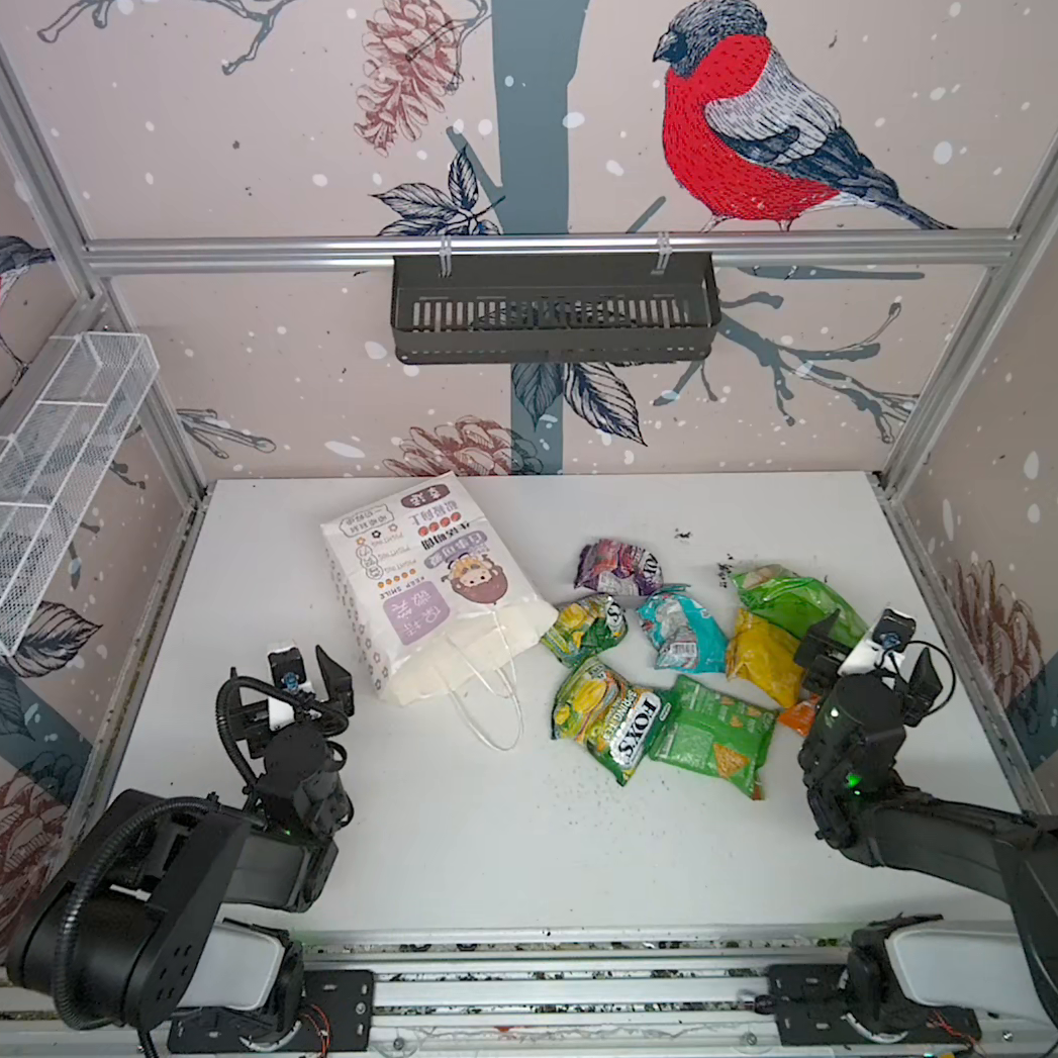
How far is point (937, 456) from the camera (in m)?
1.18
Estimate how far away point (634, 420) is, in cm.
119.5
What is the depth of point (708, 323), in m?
0.93
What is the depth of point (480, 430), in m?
1.20
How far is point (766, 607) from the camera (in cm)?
99.6
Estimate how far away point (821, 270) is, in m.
0.99
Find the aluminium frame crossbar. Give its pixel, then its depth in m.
(656, 253), 0.916 m
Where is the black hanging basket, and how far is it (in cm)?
(440, 312), 95.0 cm
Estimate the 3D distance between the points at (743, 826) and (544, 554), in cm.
46.3
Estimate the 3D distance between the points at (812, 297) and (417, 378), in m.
0.58
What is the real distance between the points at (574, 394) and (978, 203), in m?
0.57
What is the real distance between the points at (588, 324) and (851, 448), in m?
0.50
